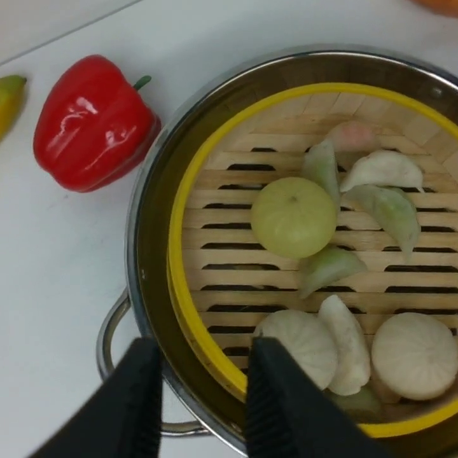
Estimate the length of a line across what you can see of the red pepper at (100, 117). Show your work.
Actual size ~ 8.7 cm
Opposite edges: (66, 187), (122, 74)
Size in the image = sqrt((122 - 66)**2 + (187 - 74)**2) = 126 px
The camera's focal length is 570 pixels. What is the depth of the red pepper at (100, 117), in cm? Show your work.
Distance = focal length * actual size / size in the image = 570 * 8.7 / 126 = 39.4 cm
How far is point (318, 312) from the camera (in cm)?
37.8
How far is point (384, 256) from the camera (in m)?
0.39
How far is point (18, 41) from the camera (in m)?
0.46
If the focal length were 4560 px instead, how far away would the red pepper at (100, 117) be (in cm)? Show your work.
Distance = focal length * actual size / size in the image = 4560 * 8.7 / 126 = 314.9 cm
